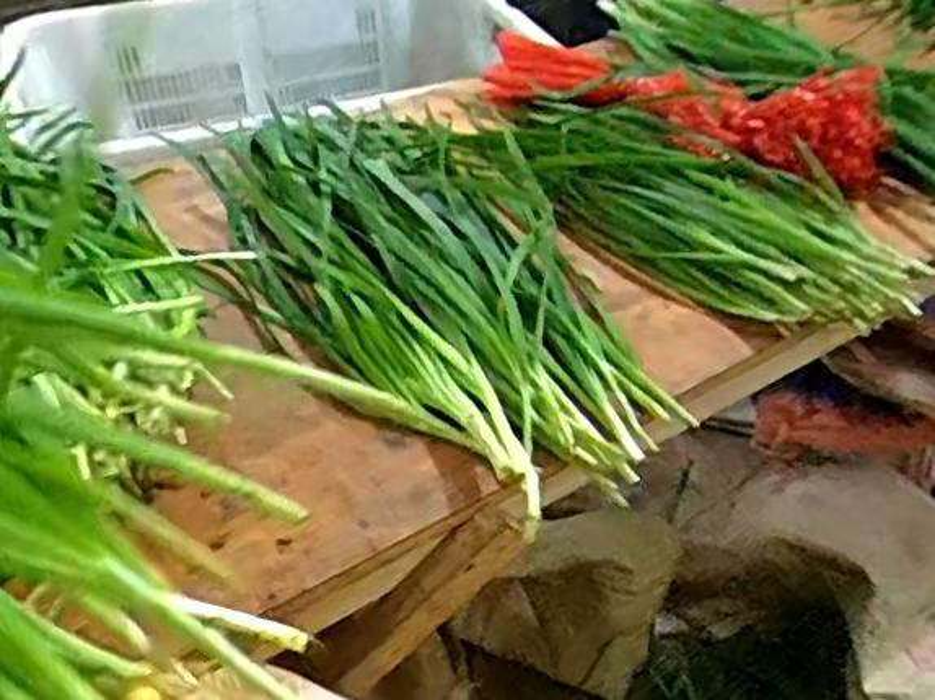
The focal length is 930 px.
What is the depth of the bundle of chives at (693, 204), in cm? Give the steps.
Edge pixels: (519, 147), (913, 301)
True span ≈ 30.9 cm
Span in pixels = √((913 - 519)² + (301 - 147)²) = 423 px
Distance from the camera = focal length × true span / span in pixels = 930 × 30.9 / 423 = 67.9 cm
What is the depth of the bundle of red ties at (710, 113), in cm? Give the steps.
Edge pixels: (483, 95), (890, 133)
True span ≈ 33.0 cm
Span in pixels = √((890 - 483)² + (133 - 95)²) = 409 px
Distance from the camera = focal length × true span / span in pixels = 930 × 33.0 / 409 = 75.0 cm
